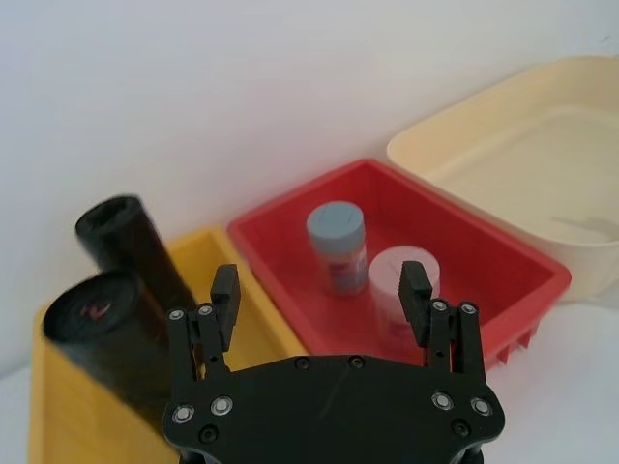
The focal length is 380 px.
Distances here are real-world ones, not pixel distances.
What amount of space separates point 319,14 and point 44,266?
0.347 m

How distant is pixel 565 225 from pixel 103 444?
0.475 meters

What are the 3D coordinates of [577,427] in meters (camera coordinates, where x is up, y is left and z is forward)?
(-0.131, -0.181, 0.253)

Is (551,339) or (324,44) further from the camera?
(324,44)

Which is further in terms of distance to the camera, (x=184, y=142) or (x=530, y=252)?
(x=184, y=142)

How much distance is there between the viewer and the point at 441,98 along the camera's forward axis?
0.494 m

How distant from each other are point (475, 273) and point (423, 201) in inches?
3.19

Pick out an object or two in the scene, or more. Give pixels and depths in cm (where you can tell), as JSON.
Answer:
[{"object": "garbage bag", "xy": [103, 329], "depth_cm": 17.2}, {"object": "yellow bin", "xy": [222, 260]}]

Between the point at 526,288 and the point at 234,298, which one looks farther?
the point at 526,288

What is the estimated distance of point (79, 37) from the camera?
0.277 meters

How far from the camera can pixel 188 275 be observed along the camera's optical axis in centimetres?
38.4

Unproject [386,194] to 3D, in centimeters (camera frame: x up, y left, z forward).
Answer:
(4.2, -8.5, 41.6)

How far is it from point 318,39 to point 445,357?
1.107 ft

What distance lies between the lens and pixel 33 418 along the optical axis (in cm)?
26.2

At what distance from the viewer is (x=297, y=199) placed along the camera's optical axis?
401mm

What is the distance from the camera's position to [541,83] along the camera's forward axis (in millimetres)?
528

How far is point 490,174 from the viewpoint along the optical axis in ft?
1.579

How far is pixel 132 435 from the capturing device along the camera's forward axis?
0.307 meters
